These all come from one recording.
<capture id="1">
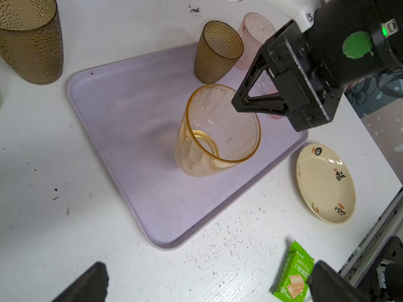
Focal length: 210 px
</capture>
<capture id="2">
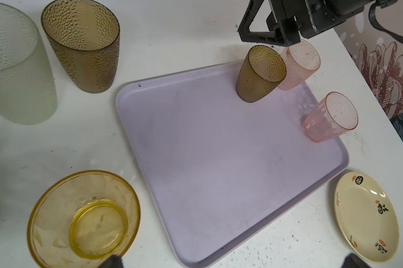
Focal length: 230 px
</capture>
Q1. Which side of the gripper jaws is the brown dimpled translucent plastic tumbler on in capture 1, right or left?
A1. Left.

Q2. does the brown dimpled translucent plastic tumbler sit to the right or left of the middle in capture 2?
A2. Left.

